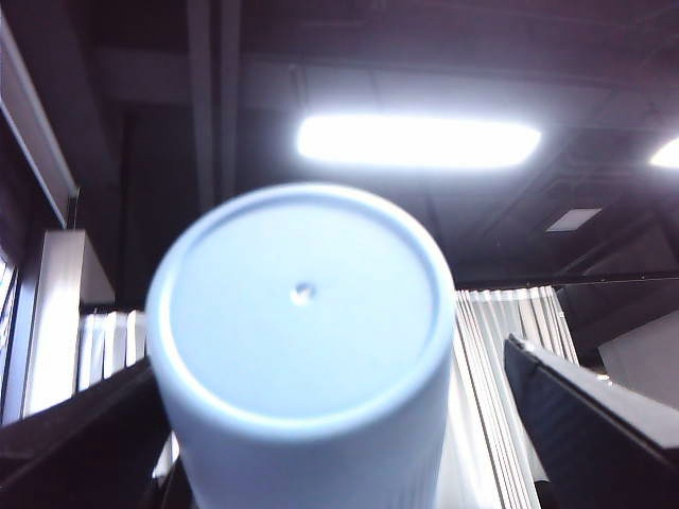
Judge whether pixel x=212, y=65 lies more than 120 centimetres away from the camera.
yes
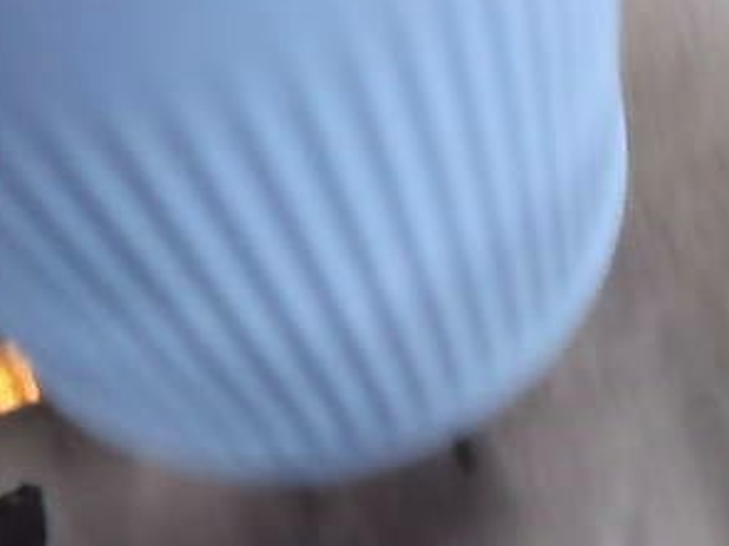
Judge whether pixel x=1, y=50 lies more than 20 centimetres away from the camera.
no
